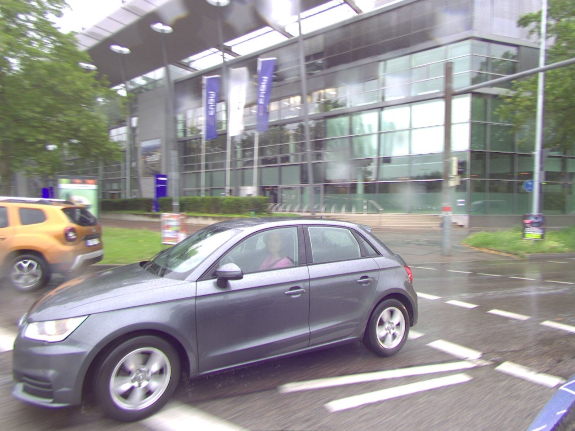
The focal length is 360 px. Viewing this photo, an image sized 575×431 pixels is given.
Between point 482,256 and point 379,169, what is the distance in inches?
966

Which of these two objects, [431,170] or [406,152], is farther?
[431,170]

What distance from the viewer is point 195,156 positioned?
1696 inches

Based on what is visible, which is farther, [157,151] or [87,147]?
[157,151]

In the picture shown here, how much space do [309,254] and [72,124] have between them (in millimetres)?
21727

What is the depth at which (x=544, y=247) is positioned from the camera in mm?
12463

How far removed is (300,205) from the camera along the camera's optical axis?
111 ft

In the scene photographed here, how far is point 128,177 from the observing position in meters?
49.9

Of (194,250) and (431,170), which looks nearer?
(194,250)

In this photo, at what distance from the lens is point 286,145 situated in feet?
137

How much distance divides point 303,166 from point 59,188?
98.4 ft

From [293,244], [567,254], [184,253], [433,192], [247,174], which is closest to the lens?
[293,244]

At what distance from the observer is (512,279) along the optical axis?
26.6ft

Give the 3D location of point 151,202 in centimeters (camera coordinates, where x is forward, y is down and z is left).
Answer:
(2858, -102, 1093)

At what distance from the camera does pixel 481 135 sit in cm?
3944

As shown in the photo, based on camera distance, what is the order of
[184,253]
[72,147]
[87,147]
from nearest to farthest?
1. [184,253]
2. [87,147]
3. [72,147]

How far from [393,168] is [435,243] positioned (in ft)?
71.1

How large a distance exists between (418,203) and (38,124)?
84.2 feet

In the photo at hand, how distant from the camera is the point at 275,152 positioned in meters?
43.1

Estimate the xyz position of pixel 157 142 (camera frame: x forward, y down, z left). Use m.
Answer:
(45.11, -8.91, 16.57)

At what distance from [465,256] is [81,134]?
71.0 ft

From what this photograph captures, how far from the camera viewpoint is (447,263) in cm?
1180

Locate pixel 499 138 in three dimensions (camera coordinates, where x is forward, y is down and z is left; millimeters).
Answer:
(35868, -7408, -21283)
